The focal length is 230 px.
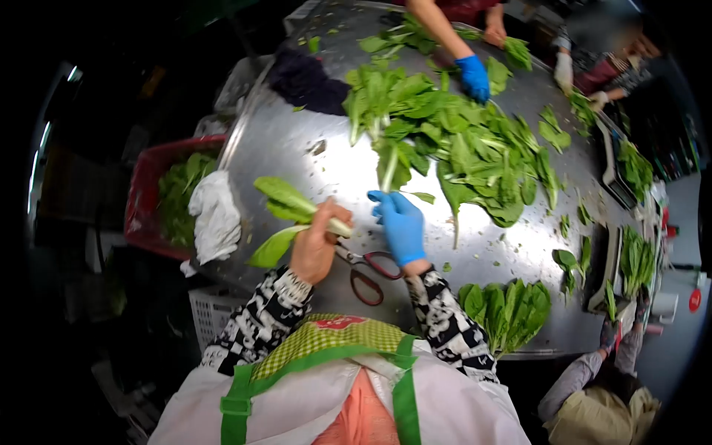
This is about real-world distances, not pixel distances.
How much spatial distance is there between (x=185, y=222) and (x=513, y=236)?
117.5 cm

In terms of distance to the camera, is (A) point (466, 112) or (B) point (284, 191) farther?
(A) point (466, 112)

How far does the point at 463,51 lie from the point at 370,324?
2.170 ft

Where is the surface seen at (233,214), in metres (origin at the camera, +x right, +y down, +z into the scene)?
(-0.325, -0.018, 0.478)

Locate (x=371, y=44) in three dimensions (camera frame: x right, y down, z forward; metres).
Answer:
(0.009, -0.545, 0.546)

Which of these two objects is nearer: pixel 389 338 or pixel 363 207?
pixel 389 338

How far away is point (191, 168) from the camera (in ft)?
2.201

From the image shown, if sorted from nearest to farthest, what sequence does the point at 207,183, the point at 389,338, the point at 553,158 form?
the point at 389,338
the point at 207,183
the point at 553,158

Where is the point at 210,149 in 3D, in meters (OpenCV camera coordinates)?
(-0.564, -0.257, 0.638)

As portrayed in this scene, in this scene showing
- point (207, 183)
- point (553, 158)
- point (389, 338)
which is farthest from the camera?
point (553, 158)

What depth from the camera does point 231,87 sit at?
1.113 m

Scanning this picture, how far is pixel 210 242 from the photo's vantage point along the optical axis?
0.433 m

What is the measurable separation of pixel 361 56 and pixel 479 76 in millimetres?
348

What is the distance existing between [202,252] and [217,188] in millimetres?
160

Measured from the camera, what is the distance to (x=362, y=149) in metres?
0.524

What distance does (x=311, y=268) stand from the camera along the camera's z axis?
0.303 metres

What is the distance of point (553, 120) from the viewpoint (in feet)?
1.781

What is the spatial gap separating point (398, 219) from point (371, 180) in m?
0.201

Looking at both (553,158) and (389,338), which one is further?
(553,158)

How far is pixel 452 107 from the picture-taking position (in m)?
0.481

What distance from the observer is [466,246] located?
0.498 metres

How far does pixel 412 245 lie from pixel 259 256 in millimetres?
222

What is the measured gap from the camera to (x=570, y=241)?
1.658 ft
